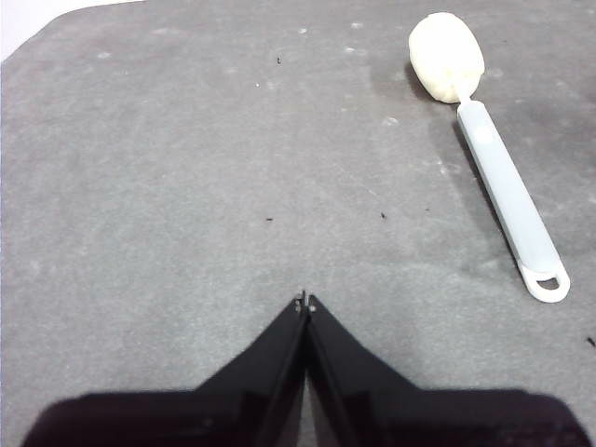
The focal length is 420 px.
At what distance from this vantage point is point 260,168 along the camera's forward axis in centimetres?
31.1

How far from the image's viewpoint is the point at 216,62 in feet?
1.50

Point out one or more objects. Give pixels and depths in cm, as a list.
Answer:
- table [186,186]: 30.2 cm
- cup brush [494,168]: 26.2 cm

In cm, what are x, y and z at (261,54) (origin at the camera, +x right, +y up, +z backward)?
(-4.8, 18.6, -46.4)

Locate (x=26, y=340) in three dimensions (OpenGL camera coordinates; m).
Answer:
(-0.144, -0.060, -0.219)

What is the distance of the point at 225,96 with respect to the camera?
0.40 metres

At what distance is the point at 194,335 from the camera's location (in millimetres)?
213

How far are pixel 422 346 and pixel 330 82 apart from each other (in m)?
0.28

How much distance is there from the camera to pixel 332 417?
3.30 inches

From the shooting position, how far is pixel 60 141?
0.36 metres

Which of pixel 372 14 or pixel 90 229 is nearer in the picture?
pixel 90 229

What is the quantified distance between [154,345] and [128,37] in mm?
466

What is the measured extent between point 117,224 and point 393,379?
0.796 feet

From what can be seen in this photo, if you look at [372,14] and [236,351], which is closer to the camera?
[236,351]

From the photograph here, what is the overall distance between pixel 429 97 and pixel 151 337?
29.1 centimetres

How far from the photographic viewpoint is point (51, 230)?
28.0 centimetres

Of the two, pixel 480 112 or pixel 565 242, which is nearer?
pixel 565 242

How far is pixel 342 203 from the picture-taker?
0.904 feet
